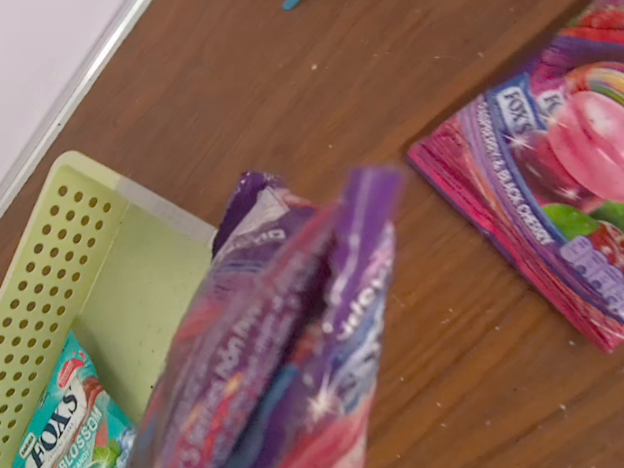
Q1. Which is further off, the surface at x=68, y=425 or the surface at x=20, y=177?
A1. The farther one is the surface at x=20, y=177.

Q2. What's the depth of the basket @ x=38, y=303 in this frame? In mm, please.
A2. I'd say 373 mm.

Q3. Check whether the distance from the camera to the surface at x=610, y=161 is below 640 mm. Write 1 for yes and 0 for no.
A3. 1

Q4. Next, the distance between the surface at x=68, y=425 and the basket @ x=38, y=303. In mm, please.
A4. The distance is about 92 mm.

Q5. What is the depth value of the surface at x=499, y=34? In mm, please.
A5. Its depth is about 351 mm.

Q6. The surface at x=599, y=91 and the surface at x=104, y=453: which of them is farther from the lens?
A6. the surface at x=104, y=453

